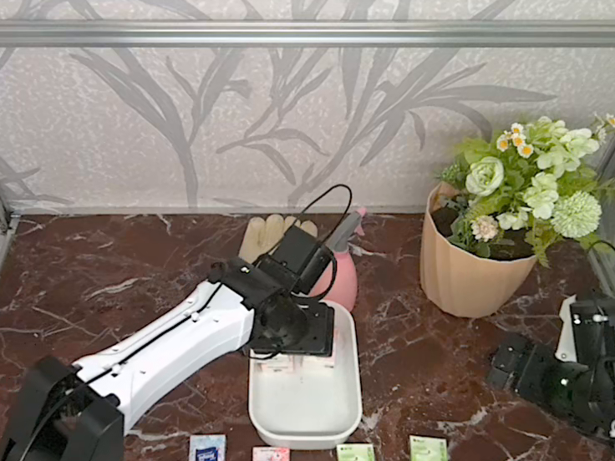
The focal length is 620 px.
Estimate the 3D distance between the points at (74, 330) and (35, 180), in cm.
34.4
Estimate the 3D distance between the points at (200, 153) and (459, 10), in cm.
50.9
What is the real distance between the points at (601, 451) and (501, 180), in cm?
43.2
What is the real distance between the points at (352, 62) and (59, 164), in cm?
58.1
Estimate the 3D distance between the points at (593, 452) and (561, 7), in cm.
68.1
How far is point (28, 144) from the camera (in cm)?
114.3
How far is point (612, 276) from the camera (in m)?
1.185
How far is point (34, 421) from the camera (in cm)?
49.4
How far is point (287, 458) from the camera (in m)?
0.886
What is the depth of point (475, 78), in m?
1.053
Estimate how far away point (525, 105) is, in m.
1.097
